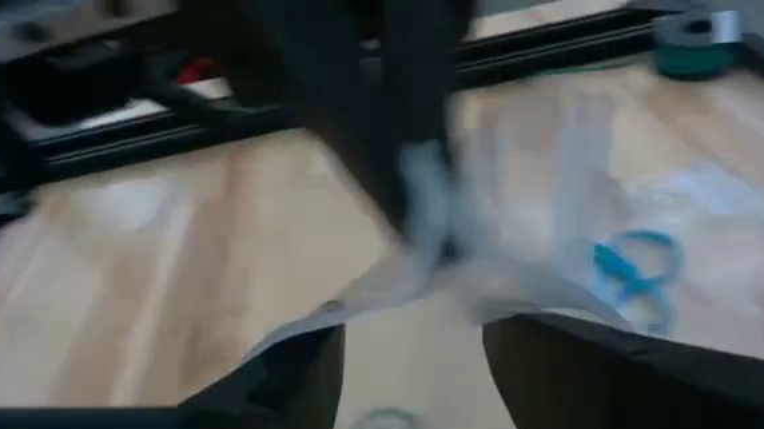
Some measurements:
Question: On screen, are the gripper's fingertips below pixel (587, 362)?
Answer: no

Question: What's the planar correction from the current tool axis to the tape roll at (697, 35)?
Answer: 11 in to the right; 4 in up

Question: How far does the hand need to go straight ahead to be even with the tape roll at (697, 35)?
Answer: 13 in

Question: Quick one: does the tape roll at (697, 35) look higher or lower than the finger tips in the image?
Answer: higher

